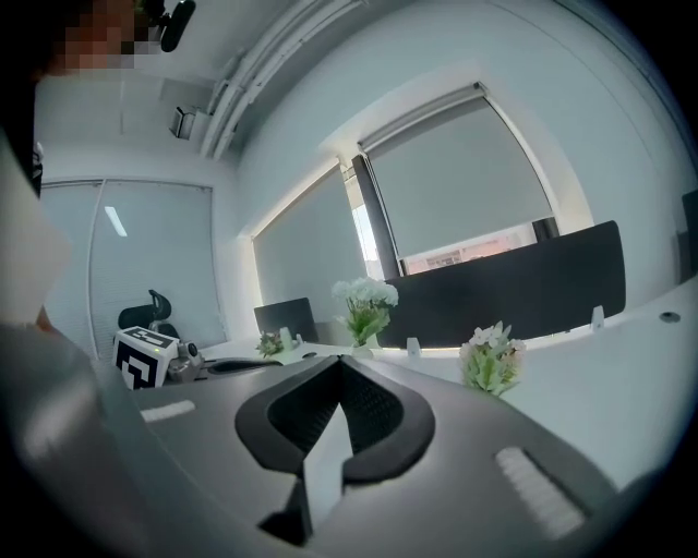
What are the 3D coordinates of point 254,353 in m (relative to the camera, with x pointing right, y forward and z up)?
(-0.510, 0.815, -0.442)

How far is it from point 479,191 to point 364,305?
640 millimetres

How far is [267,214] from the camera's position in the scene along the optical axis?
1235 mm

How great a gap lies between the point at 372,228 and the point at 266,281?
1.10 meters

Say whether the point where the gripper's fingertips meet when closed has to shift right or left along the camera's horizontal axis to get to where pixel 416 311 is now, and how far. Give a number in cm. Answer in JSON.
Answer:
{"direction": "right", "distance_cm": 21.9}

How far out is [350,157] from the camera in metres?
0.86

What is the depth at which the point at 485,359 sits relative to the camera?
221 mm

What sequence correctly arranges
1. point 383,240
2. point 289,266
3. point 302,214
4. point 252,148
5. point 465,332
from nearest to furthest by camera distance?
point 465,332
point 383,240
point 302,214
point 289,266
point 252,148

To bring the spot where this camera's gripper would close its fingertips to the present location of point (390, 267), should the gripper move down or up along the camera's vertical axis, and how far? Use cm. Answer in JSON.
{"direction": "up", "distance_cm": 9.6}

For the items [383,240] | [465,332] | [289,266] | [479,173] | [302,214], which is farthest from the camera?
[289,266]

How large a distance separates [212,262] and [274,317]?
0.94m

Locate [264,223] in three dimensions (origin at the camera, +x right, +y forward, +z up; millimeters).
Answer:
(-728, 1370, 475)

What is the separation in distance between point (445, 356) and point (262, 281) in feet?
5.12

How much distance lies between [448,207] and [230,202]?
1993mm

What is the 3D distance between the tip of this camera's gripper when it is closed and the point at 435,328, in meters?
0.43

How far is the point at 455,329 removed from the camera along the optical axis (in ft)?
1.28

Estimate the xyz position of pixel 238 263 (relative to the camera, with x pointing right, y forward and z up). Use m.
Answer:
(-1.067, 1.481, 0.130)

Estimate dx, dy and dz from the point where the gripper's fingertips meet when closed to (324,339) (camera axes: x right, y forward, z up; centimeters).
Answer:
(-12.3, 90.9, -35.7)

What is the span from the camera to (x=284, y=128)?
932mm

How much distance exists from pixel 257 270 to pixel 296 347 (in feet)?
3.44

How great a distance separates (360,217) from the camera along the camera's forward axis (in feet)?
2.85

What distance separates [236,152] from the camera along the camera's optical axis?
5.215 feet

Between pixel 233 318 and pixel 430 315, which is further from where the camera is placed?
pixel 233 318

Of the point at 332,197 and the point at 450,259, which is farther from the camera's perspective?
the point at 332,197

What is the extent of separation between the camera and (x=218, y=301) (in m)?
1.29

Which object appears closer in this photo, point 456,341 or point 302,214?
point 456,341

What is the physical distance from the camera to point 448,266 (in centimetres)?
38.7
